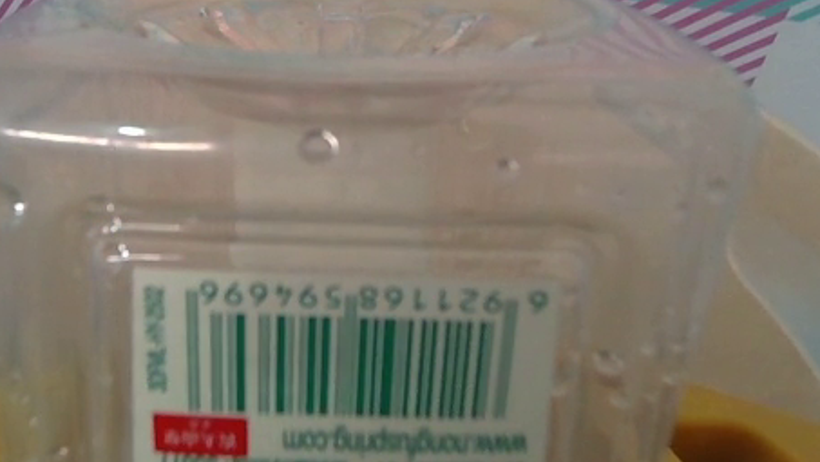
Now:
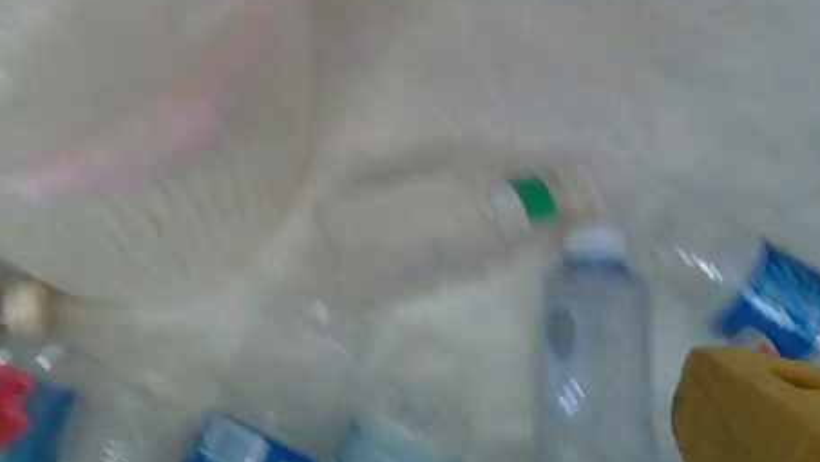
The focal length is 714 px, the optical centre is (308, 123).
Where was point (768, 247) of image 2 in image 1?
out of view
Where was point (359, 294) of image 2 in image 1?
out of view
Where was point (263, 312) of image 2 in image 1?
out of view
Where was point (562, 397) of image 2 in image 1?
out of view
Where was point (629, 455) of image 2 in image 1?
out of view
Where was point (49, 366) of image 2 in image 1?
out of view
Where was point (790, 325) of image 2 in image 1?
out of view
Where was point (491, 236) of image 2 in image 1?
out of view
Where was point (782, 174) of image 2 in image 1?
out of view
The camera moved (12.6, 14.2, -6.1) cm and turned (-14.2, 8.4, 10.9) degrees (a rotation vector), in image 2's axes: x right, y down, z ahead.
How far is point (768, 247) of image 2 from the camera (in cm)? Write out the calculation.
Match in image 1: out of view, so can't triangulate
Estimated depth ~ 36.4 cm
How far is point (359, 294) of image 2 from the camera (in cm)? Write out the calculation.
Match in image 1: out of view, so can't triangulate
Estimated depth ~ 42.0 cm
